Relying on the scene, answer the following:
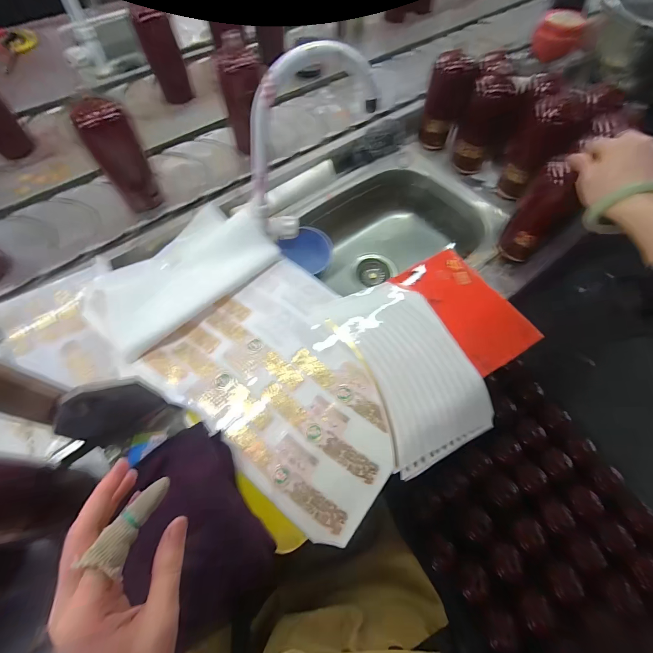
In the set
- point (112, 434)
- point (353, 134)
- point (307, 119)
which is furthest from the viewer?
point (307, 119)

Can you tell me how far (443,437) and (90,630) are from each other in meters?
0.387

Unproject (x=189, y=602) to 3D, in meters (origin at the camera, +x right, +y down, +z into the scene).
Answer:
(-0.133, 0.268, 0.299)

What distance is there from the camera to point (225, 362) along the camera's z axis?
1.532 feet

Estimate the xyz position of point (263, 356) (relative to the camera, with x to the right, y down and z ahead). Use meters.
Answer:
(-0.095, 0.045, 0.469)

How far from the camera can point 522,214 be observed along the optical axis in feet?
1.684

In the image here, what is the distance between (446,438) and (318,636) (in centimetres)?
28.1

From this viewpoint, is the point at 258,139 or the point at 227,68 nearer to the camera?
the point at 258,139

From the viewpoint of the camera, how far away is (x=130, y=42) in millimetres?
811

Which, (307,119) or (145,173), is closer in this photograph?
(145,173)

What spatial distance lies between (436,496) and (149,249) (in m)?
0.845

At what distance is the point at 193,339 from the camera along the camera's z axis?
480 mm

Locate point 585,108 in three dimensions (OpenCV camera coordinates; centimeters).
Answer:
(46.6, -39.2, 55.4)

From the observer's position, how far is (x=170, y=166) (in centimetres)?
63.0

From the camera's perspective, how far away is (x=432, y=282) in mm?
544

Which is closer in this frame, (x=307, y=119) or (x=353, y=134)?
(x=353, y=134)

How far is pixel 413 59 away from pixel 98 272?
3.243ft

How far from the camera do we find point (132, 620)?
21.0cm

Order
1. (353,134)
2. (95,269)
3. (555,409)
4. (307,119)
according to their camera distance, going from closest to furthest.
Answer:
(95,269) → (353,134) → (307,119) → (555,409)

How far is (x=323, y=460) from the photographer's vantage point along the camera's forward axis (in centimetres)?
40.2

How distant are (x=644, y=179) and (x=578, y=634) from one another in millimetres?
901

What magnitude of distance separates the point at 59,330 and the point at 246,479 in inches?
15.16

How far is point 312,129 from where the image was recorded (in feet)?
2.384
